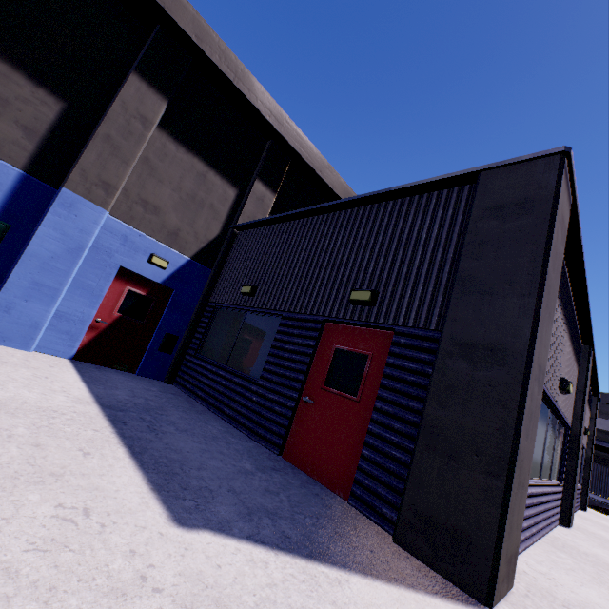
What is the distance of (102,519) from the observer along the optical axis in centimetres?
215

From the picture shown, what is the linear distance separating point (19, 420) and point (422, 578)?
4355 mm

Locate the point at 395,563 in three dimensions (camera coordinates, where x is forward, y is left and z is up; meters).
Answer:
(2.97, -0.89, -2.53)

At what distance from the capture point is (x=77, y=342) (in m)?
7.22

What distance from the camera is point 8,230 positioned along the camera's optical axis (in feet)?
21.0

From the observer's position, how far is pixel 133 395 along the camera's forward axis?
5926 millimetres

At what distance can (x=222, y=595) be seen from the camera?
1.86 m

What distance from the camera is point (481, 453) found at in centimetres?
316

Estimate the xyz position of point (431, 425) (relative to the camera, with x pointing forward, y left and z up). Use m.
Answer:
(3.58, -1.49, -1.42)

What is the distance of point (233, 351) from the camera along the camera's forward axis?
24.6 feet

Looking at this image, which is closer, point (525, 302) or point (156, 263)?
point (525, 302)

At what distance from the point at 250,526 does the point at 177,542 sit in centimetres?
75

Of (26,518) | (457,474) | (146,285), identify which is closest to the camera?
(26,518)

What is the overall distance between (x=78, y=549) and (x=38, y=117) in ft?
28.5

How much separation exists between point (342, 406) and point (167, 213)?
701 cm

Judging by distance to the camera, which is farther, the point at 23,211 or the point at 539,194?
the point at 23,211

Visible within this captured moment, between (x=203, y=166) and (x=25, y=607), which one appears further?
(x=203, y=166)

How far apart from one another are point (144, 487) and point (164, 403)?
11.9 feet

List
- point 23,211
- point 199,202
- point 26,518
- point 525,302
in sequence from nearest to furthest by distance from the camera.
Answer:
point 26,518
point 525,302
point 23,211
point 199,202

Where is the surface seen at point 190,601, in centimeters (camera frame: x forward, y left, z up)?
(173, 65, -169)

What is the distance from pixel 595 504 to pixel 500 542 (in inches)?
1305

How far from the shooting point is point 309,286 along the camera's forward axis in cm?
635

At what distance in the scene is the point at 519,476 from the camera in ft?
10.3
